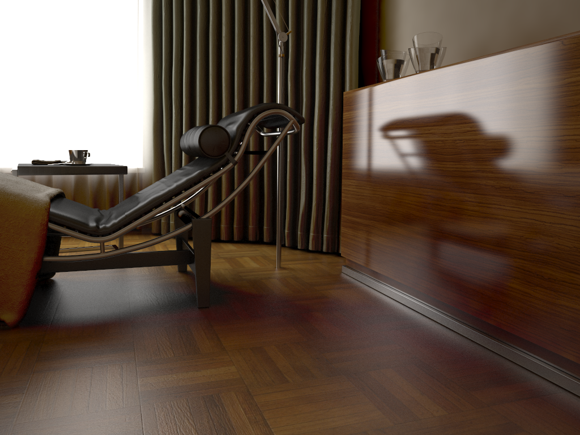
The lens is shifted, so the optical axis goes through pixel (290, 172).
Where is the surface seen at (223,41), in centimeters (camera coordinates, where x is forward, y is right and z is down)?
(325, -43, -85)

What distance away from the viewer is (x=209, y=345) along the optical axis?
1.54 metres

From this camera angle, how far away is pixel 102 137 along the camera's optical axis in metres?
3.52

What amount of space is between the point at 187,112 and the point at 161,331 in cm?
195

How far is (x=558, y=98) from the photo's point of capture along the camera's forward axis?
128 centimetres

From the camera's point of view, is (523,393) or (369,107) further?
(369,107)

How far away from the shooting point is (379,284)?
215cm

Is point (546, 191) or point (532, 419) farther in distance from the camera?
point (546, 191)

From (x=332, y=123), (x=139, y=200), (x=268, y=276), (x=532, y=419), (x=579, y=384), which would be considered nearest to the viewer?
(x=532, y=419)

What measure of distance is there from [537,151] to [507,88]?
21cm

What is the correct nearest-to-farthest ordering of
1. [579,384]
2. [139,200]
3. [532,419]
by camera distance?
[532,419]
[579,384]
[139,200]

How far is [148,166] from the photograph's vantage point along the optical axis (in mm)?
3611

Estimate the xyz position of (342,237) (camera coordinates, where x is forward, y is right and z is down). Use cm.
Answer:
(248, 26, 32)

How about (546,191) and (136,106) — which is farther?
(136,106)

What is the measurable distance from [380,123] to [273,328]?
3.15 feet

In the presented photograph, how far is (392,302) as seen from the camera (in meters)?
2.00

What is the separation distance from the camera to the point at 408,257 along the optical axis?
1.93m

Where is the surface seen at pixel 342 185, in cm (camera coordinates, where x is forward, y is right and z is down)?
(247, 26, 6)

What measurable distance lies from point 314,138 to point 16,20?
214cm

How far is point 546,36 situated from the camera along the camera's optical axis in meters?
1.85

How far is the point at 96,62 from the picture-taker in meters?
3.48

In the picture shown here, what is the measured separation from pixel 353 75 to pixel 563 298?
1.86 m

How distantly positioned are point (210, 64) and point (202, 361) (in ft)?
7.37
